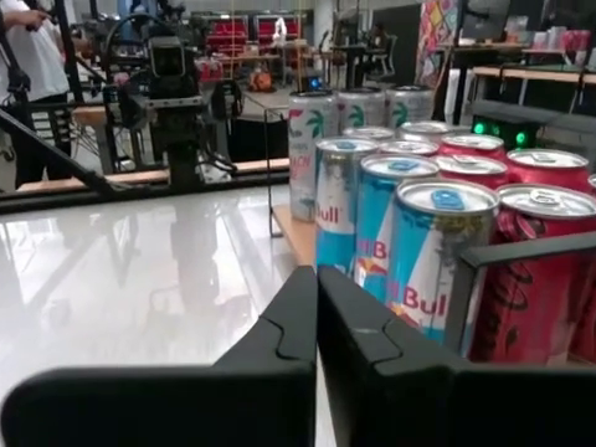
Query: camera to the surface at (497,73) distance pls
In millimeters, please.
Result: Estimated at 2849 mm.
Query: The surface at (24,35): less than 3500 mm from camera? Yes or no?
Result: Yes
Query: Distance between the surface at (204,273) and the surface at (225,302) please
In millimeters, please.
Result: The distance is about 70 mm.
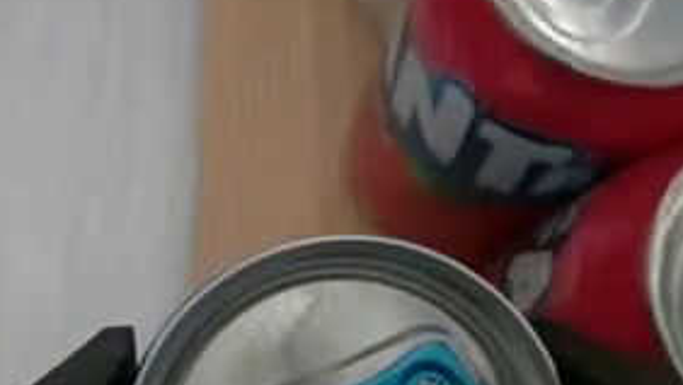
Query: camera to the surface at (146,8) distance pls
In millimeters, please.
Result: Estimated at 321 mm.
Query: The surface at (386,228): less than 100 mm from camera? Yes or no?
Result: No
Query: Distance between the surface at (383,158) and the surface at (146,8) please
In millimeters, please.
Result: The distance is about 156 mm.
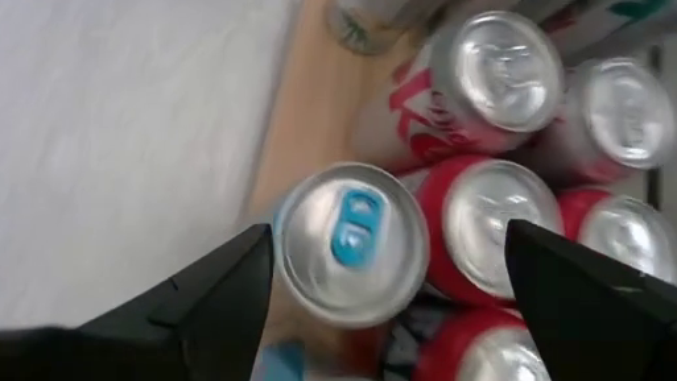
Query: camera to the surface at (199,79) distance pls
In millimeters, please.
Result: Estimated at 313 mm.
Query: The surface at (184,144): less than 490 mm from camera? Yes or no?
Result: Yes
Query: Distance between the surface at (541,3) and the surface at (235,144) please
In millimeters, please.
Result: The distance is about 216 mm.
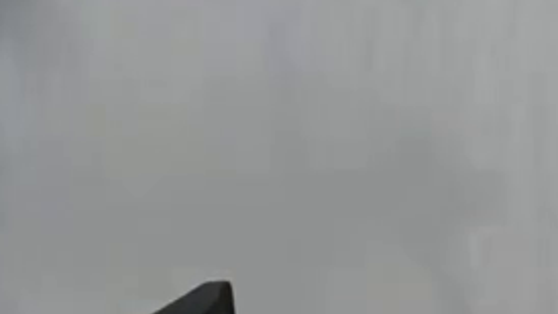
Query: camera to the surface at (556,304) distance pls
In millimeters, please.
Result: Estimated at 346 mm.
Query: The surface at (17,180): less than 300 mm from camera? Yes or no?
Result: No
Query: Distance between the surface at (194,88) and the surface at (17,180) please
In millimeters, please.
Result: The distance is about 119 mm.
